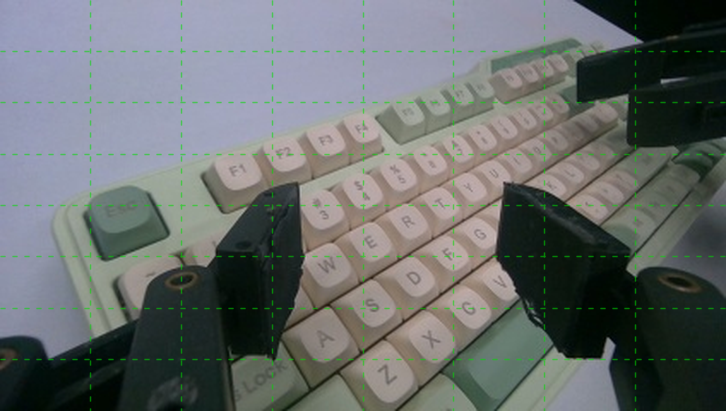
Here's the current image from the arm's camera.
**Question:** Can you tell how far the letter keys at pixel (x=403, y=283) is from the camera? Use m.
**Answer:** 0.124

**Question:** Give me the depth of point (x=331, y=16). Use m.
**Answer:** 0.295

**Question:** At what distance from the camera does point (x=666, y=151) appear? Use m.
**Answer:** 0.220

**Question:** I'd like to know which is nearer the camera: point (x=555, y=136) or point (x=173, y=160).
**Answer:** point (x=173, y=160)

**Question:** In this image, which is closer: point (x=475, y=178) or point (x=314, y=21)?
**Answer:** point (x=475, y=178)

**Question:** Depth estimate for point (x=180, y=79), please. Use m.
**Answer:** 0.210

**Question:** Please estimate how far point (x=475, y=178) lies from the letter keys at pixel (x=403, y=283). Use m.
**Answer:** 0.065

